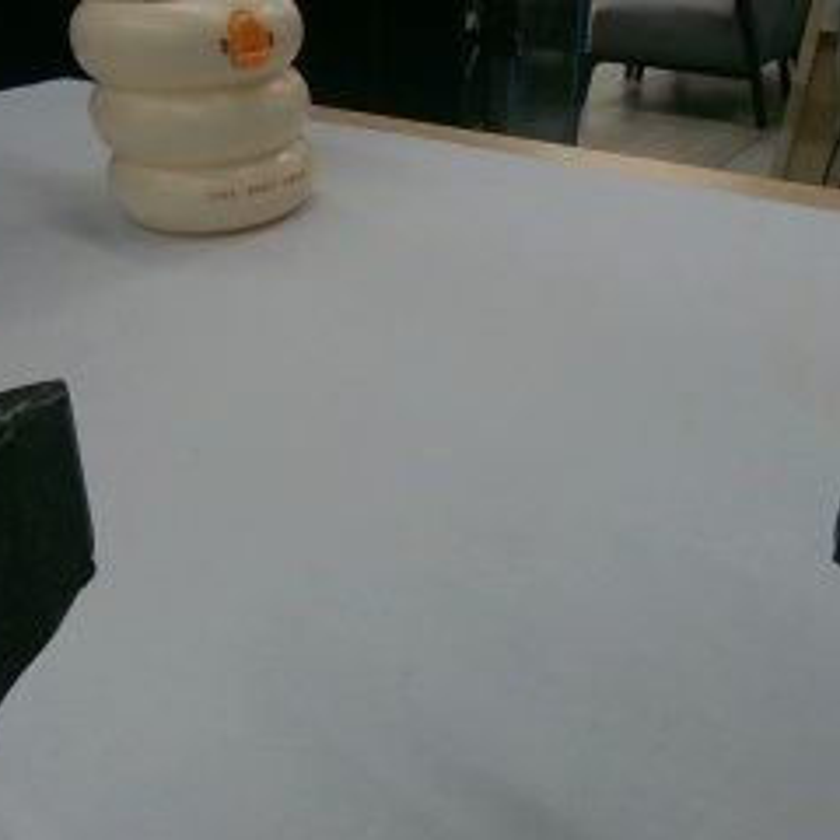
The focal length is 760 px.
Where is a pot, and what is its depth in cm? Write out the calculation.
Pixel: (201, 141)
Opposite edges: (92, 117), (302, 117)
Apparent size = 302 − 92 = 210 px
Real size ≈ 9.6 cm
Depth = focal length × real size ÷ apparent size = 760 × 9.6 ÷ 210 = 34.7 cm
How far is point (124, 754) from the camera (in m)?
0.149
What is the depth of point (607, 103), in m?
3.483
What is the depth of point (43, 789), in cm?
14.3
